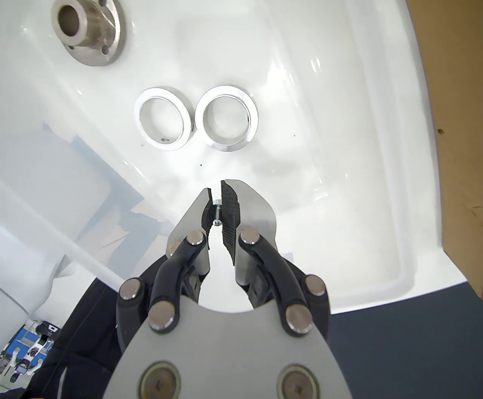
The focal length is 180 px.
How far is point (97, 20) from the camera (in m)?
0.11
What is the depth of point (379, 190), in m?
0.17
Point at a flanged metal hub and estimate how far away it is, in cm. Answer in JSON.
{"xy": [88, 28], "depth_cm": 11.0}
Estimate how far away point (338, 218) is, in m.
0.19
